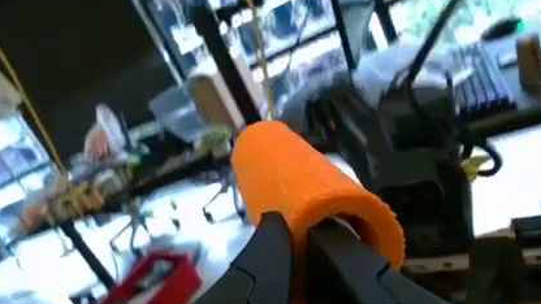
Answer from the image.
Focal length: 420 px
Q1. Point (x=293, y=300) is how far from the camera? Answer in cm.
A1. Point (x=293, y=300) sits about 9.3 cm away.

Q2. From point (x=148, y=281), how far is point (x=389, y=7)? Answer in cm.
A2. My estimate is 265.2 cm.

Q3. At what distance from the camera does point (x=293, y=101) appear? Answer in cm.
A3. Roughly 127.7 cm.

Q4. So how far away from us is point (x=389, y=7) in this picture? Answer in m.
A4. I'd estimate 3.272 m.

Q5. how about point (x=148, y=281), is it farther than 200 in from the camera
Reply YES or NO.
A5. NO

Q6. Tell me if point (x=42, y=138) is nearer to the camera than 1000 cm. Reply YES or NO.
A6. YES

